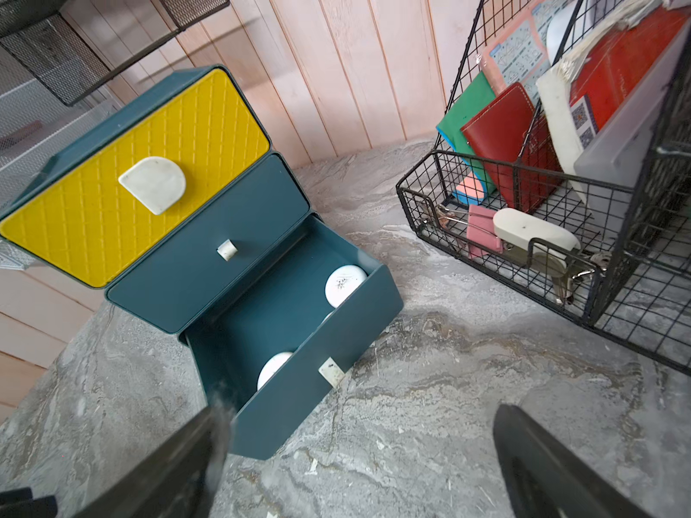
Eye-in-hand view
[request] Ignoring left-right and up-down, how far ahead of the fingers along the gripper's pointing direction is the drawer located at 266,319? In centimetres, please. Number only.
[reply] 22.7
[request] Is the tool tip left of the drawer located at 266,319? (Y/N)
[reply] N.
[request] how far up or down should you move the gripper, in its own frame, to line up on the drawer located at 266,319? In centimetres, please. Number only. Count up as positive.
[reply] -14.0
